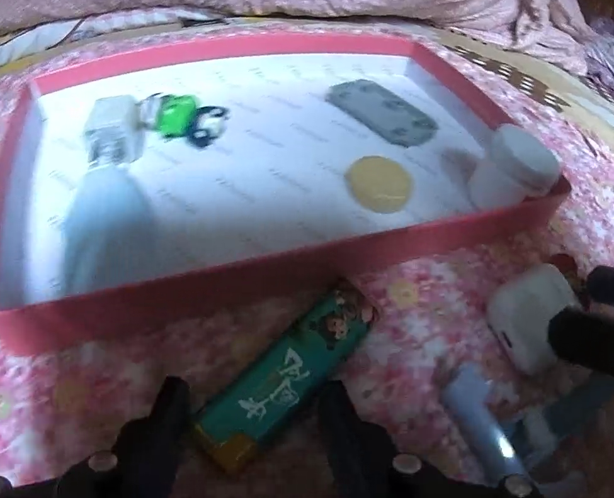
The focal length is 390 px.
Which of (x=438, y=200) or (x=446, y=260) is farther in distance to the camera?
(x=438, y=200)

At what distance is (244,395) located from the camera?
0.366 feet

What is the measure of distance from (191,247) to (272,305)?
4.1 cm

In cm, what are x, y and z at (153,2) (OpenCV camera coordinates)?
(-24.4, -44.1, 53.5)

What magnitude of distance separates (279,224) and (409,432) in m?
0.10

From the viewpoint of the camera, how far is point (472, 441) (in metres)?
0.12

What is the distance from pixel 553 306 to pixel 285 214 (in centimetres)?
12.8

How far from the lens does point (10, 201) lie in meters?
0.13

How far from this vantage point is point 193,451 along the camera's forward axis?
105 mm

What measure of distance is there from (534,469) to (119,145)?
226 millimetres

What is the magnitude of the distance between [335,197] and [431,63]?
0.547ft

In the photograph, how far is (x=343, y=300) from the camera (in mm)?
140

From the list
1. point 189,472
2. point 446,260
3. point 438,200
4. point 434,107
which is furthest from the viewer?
point 434,107

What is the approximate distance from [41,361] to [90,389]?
0.94 inches

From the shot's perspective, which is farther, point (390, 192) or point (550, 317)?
point (390, 192)

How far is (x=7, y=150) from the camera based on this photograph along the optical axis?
0.14m

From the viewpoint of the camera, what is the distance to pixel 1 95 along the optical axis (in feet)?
0.94

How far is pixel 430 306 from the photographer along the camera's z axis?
0.15m

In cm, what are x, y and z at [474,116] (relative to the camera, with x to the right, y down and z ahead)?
(11.9, -9.4, 24.2)

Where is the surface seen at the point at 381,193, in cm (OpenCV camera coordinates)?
(3.5, -2.6, 17.4)

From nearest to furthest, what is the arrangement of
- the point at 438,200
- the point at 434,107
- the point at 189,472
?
the point at 189,472, the point at 438,200, the point at 434,107

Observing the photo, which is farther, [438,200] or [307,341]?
[438,200]

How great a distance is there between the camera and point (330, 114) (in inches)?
9.00
